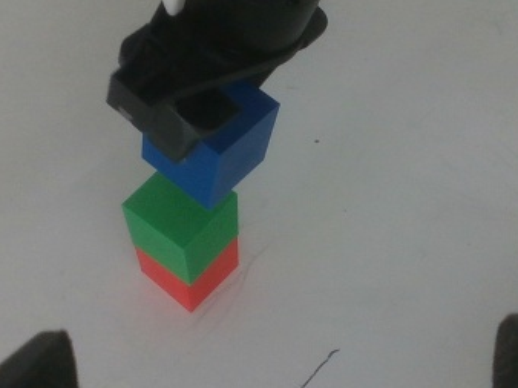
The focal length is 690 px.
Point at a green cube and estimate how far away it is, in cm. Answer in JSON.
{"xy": [181, 232], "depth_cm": 41.0}
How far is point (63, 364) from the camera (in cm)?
11.2
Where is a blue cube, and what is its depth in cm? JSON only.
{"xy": [226, 155], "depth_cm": 33.5}
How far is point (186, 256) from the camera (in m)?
0.416
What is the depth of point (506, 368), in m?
0.111
